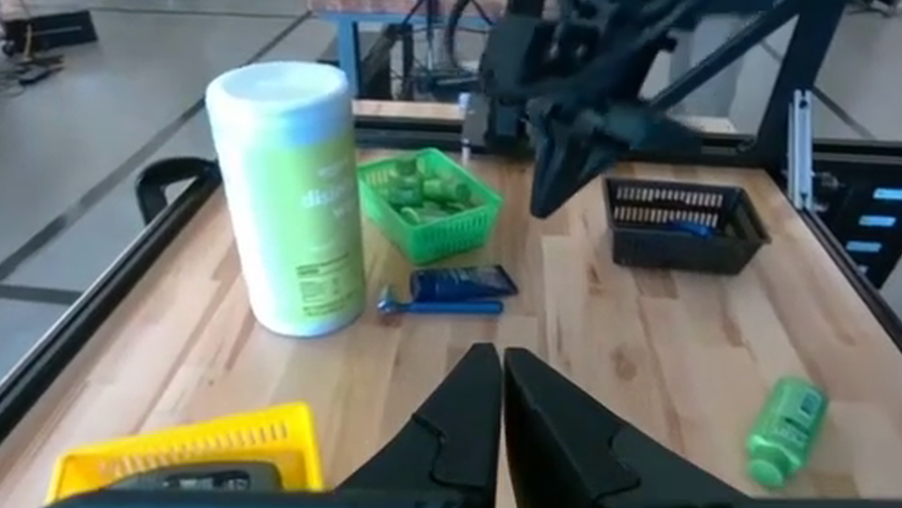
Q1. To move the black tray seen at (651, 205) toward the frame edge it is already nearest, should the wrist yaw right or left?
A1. Left

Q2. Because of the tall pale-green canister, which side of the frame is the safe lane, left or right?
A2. Right

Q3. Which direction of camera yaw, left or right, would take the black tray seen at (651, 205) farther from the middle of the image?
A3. Left

